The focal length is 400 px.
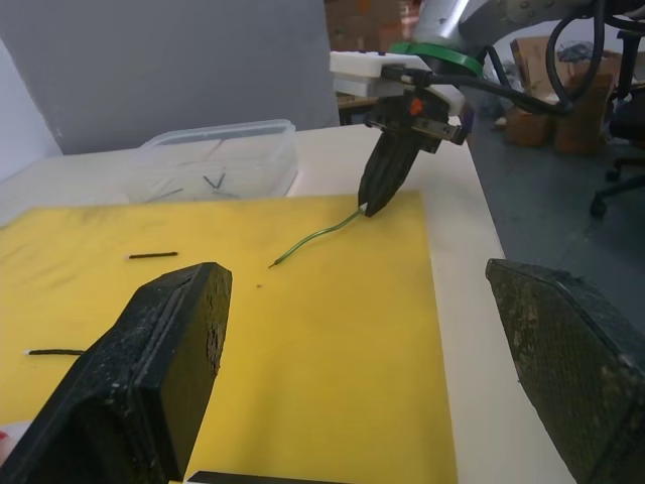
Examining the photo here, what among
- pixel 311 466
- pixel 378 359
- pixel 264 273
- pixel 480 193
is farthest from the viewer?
pixel 480 193

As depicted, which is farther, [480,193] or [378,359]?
[480,193]

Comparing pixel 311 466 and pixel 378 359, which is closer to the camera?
pixel 311 466

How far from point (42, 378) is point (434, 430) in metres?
0.24

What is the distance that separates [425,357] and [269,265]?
14.5 cm

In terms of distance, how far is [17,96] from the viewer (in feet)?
2.33

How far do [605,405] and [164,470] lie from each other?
0.07 meters

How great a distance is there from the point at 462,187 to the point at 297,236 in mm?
175

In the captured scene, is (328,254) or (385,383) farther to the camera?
(328,254)

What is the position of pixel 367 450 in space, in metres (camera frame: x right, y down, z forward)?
(0.018, 0.098, 0.185)

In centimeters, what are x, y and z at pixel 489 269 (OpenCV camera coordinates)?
(4.0, 0.7, 10.0)

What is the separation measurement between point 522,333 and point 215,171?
48.3 centimetres

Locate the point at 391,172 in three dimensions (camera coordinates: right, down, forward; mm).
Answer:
(51, -56, 329)

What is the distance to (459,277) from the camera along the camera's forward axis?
0.961 feet

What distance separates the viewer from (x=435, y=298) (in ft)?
0.87

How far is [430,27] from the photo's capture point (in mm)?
303

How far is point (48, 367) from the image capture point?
25.8cm

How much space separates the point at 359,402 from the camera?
0.21 meters

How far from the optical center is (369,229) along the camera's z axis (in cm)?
34.3

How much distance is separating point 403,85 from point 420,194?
0.13 meters

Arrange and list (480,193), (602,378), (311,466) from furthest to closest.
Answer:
(480,193) > (311,466) > (602,378)

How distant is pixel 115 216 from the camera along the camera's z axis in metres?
0.44

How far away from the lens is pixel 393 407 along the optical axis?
7.94 inches
